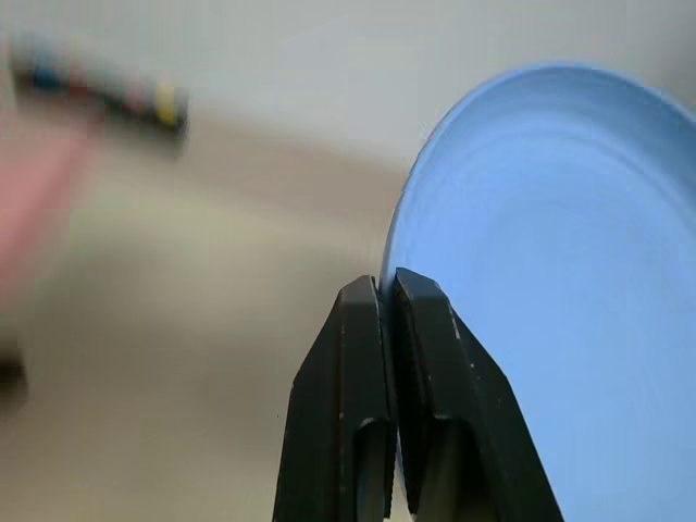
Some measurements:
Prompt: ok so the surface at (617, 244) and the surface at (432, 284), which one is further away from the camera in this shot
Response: The surface at (617, 244), by depth.

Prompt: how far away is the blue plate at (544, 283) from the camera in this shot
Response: Around 5.6 inches.

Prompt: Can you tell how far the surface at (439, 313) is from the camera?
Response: The depth is 3.0 inches.

